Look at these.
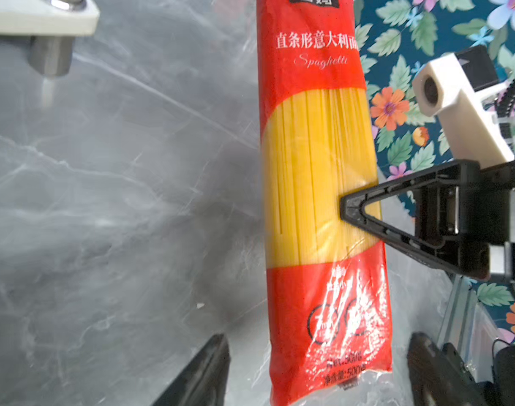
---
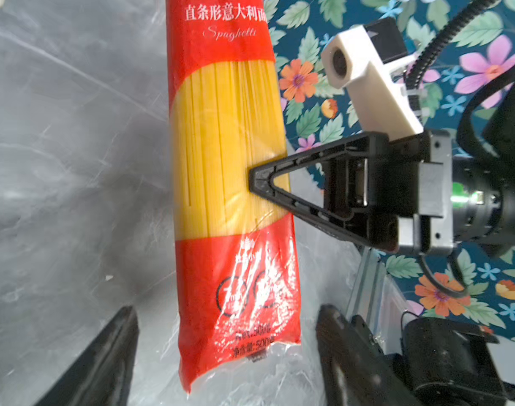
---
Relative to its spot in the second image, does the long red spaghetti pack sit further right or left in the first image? right
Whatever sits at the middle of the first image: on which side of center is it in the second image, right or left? left
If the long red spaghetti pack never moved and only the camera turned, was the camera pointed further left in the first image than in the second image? yes
